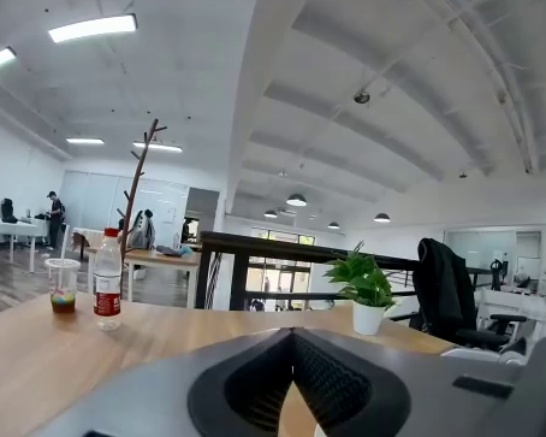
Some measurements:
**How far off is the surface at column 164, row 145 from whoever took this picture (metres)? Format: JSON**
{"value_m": 4.03}

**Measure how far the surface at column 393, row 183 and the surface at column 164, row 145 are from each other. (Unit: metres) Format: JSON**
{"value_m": 7.05}

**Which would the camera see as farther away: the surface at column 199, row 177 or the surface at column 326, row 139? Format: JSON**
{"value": "surface at column 199, row 177"}

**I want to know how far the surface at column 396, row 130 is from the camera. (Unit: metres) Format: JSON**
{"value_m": 3.40}

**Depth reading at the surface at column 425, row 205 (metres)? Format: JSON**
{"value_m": 5.06}

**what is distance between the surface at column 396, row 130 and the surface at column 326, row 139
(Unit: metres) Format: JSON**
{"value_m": 1.68}

